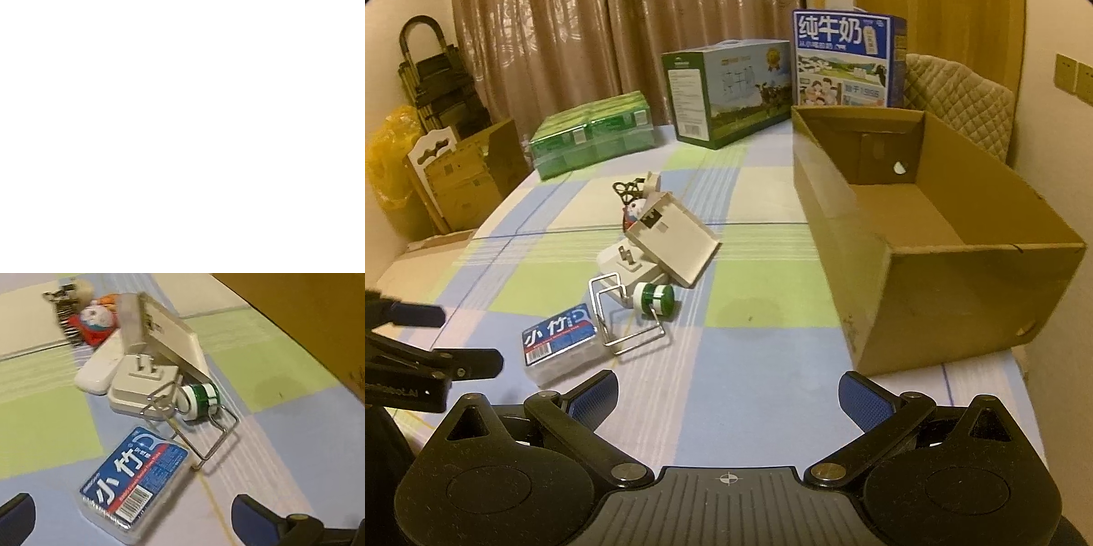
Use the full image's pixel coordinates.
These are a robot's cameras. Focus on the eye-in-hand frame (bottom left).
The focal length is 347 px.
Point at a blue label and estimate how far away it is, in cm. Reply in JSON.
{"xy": [134, 486], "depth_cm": 24.2}
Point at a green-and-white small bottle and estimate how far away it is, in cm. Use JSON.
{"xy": [199, 398], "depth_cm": 30.1}
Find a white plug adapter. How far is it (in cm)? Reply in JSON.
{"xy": [139, 384], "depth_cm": 31.7}
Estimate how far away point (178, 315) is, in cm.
43.7
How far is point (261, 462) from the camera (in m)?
0.285
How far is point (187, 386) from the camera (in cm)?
30.7
